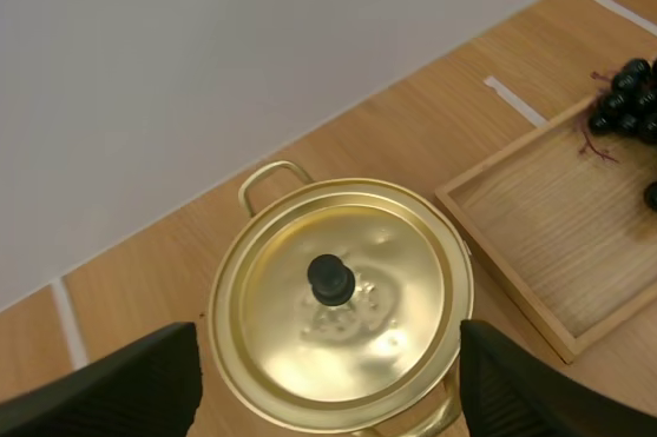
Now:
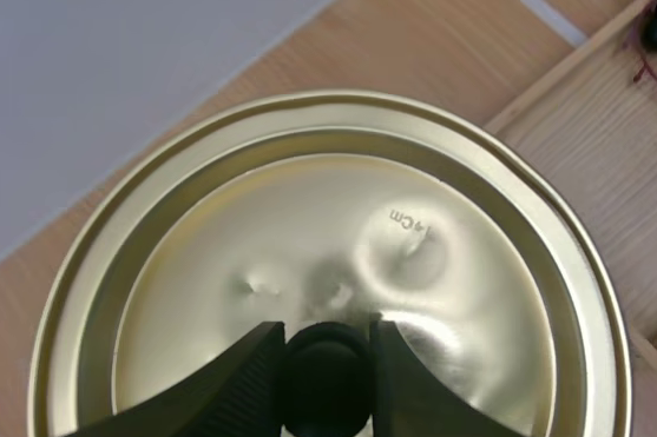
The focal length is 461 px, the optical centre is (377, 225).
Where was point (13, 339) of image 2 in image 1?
[118, 293]
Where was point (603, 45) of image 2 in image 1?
[557, 127]
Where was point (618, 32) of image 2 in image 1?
[568, 119]
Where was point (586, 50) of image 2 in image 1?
[543, 129]
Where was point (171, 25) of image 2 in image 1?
[265, 105]
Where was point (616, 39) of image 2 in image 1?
[569, 125]
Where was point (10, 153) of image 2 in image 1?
[146, 176]
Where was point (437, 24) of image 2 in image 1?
[443, 112]
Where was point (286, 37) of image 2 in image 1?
[338, 115]
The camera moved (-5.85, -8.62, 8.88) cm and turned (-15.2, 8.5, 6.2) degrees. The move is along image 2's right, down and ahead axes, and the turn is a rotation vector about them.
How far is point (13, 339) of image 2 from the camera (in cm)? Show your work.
Match in image 1: (118, 293)
Lens distortion: small
Corrected for the turn = (118, 293) rotated by (15.2, -8.5, -6.2) degrees = (26, 205)
Parallax in y = 205 − 339 = -134 px
Pixels from centre = 205 − 225 = -20 px
Depth = (focal length × move down − pixels from centre × move ahead) ÷ parallax = (461 × (-8.62) − (-20) × 8.88) ÷ (-134) = (-3973.82 − (-177.6)) ÷ (-134) = -3796.22 ÷ (-134) = 28.3 cm
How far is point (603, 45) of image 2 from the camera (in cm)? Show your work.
Match in image 1: (557, 127)
Lens distortion: small
Corrected for the turn = (557, 127) rotated by (15.2, -8.5, -6.2) degrees = (477, -21)
Parallax in x = 477 − 603 = -126 px
Pixels from centre = 477 − 377 = 100 px
Depth = (focal length × move right − pixels from centre × move ahead) ÷ parallax = (461 × (-5.85) − 100 × 8.88) ÷ (-126) = (-2696.85 − 888) ÷ (-126) = -3584.85 ÷ (-126) = 28.5 cm
